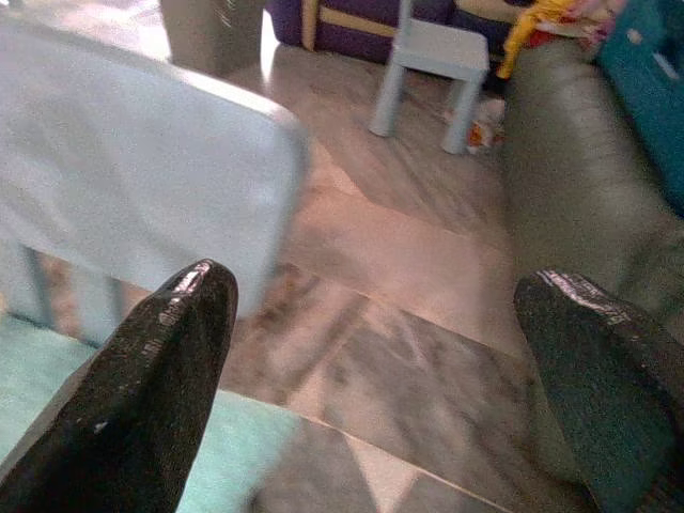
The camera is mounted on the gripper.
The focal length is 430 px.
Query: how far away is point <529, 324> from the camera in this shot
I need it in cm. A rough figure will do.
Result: about 10 cm
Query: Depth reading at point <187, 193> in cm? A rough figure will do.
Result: about 28 cm
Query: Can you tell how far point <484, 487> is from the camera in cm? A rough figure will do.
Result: about 74 cm
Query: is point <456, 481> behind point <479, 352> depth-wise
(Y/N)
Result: N
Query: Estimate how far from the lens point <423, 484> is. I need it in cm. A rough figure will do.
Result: about 73 cm
